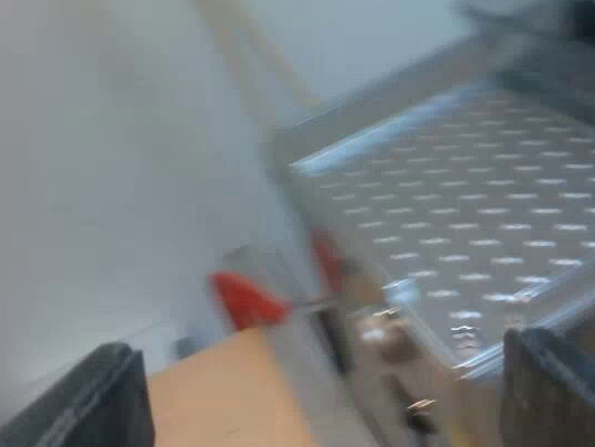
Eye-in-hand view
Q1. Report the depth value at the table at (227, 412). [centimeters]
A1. 73.8

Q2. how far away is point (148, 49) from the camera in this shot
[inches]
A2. 25.7

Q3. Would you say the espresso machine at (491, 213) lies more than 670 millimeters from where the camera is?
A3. no

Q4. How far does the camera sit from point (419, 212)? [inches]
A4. 16.9

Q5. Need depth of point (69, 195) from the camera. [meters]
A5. 0.702

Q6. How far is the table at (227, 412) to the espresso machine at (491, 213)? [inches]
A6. 17.3

